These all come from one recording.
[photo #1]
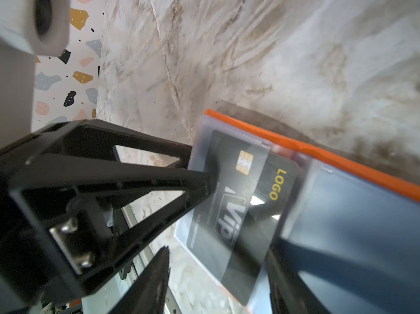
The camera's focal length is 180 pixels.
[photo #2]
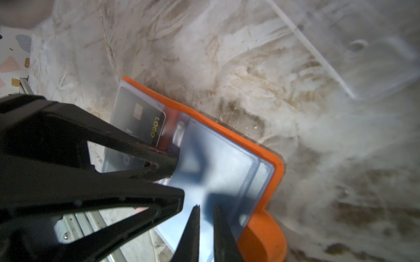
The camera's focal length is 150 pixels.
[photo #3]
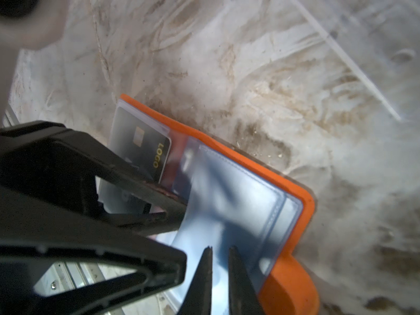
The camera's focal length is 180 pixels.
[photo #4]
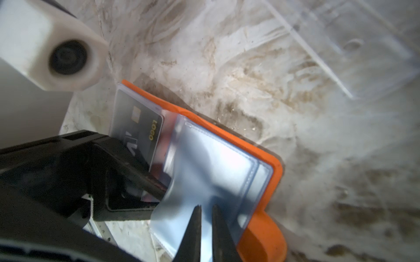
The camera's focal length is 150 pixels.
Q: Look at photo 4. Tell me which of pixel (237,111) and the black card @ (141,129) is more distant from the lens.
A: black card @ (141,129)
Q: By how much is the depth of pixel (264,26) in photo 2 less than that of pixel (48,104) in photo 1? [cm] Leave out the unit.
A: 37.7
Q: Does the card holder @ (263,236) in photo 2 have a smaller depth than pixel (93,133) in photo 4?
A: Yes
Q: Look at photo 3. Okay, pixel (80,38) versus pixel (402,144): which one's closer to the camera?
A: pixel (402,144)
